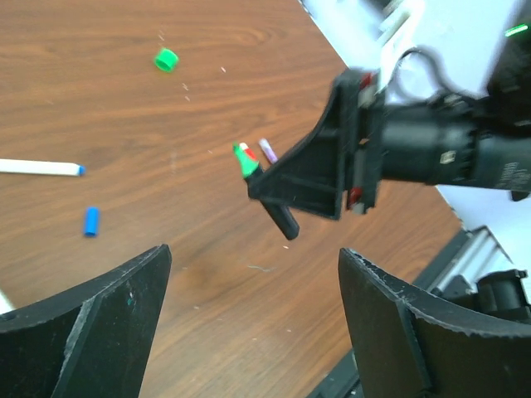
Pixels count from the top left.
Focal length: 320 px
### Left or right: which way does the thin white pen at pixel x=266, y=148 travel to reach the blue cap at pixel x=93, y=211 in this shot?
left

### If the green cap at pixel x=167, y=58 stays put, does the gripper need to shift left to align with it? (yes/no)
Yes.

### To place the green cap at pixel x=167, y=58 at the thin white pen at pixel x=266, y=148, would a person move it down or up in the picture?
down

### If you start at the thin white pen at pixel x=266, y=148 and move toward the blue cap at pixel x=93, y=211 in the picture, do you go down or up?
down

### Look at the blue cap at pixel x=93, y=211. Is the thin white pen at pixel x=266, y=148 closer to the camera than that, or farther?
farther

